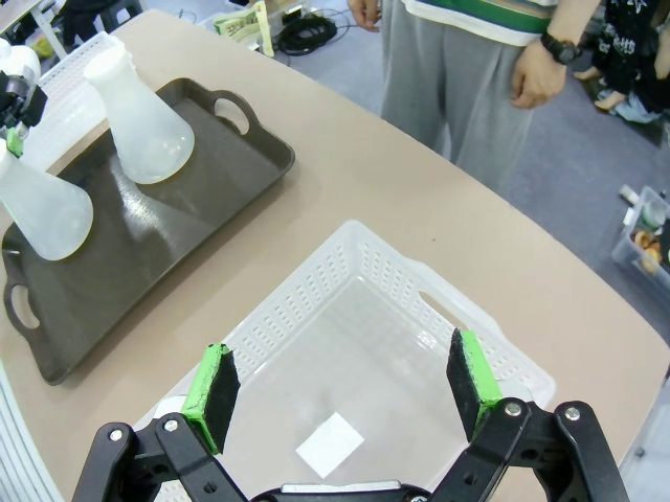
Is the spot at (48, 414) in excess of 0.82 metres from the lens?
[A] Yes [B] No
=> [B]
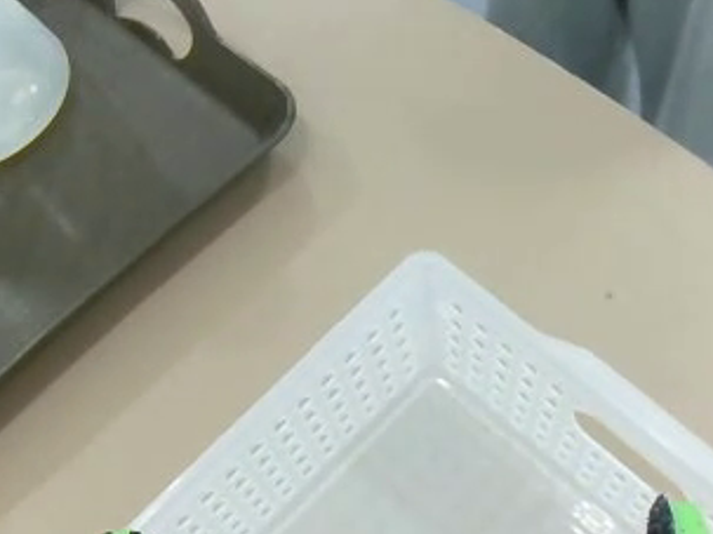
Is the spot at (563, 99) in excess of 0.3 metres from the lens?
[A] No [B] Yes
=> [B]
